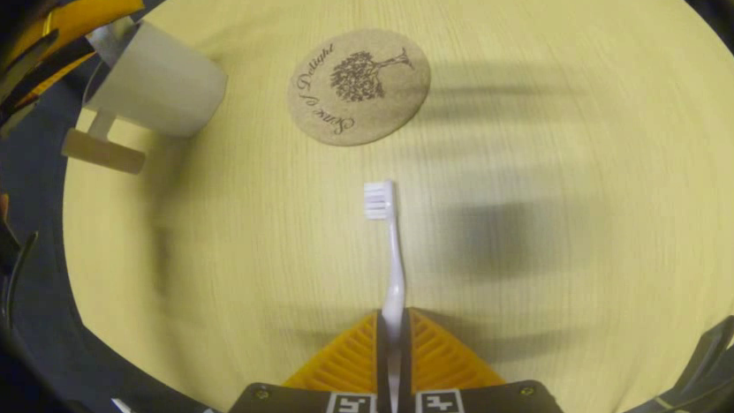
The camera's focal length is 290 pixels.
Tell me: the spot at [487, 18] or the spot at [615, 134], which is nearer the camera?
The spot at [615, 134].

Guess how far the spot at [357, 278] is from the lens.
Roughly 168 mm.

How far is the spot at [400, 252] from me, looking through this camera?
Roughly 162 mm.

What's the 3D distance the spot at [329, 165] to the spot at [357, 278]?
Roughly 81 mm.

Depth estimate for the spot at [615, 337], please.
Roughly 115 mm.

